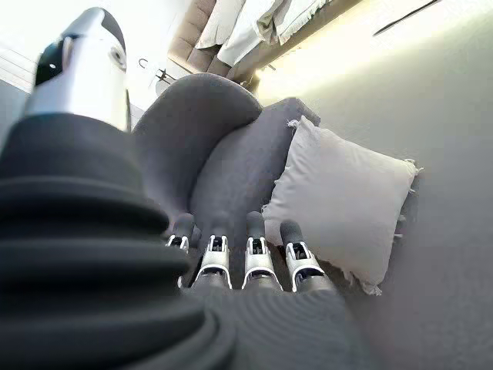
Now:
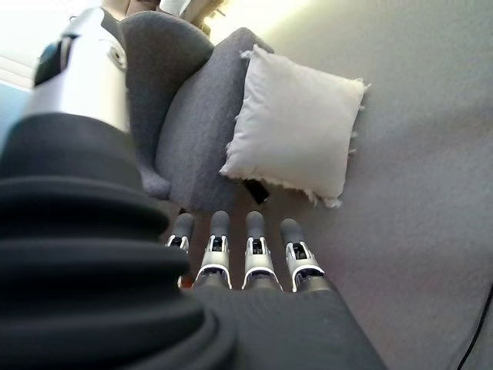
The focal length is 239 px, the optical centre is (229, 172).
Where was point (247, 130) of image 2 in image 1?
[285, 199]
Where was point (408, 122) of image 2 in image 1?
[465, 219]
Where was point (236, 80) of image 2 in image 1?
[279, 146]
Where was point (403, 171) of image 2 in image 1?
[456, 275]
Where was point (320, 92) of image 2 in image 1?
[366, 170]
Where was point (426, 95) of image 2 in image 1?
[487, 194]
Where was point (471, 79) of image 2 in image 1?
out of view
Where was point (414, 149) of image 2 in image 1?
[470, 253]
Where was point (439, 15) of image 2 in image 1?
out of view
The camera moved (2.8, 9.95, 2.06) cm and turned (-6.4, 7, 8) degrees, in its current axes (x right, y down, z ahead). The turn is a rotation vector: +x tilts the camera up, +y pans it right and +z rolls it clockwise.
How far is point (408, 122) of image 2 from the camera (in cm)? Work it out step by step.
Match in image 1: (465, 219)
Lens distortion: too large to triangulate
Depth by eye ≈ 64.5 cm
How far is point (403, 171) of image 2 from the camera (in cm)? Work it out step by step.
Match in image 1: (456, 275)
Lens distortion: too large to triangulate
Depth by eye ≈ 62.0 cm
